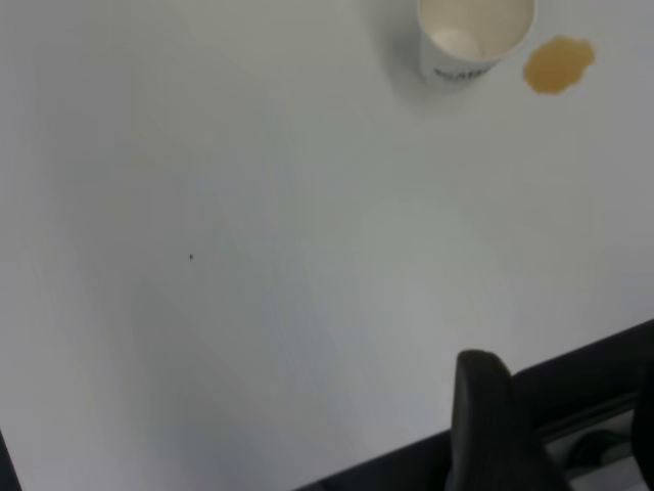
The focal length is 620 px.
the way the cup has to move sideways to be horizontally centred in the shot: left.
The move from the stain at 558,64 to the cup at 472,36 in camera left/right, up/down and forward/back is 8.1 cm left, 2.5 cm up and 0.6 cm back.
